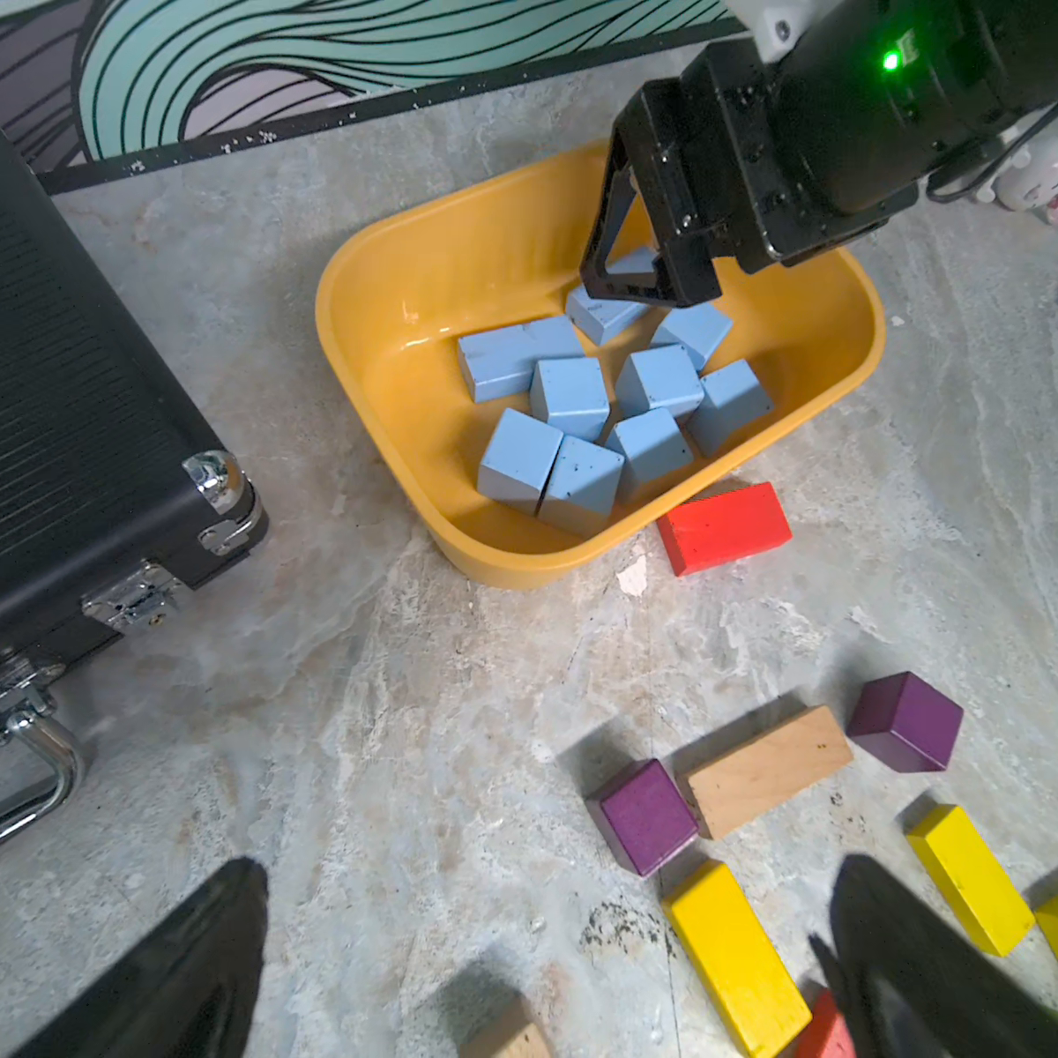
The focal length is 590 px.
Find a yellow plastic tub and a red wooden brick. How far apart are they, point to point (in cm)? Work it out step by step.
Yellow plastic tub: at (462, 266), depth ≈ 30.0 cm
Red wooden brick: at (714, 531), depth ≈ 28.9 cm
Difference across the image ≈ 17.7 cm
Depth difference = 30.0 - 28.9 = 1.1 cm
Distance = √(difference across the image² + depth difference²) = √(17.7² + 1.1²) = 17.7 cm
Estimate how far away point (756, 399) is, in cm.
30.3
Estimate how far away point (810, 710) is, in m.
0.27
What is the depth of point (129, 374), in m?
0.22
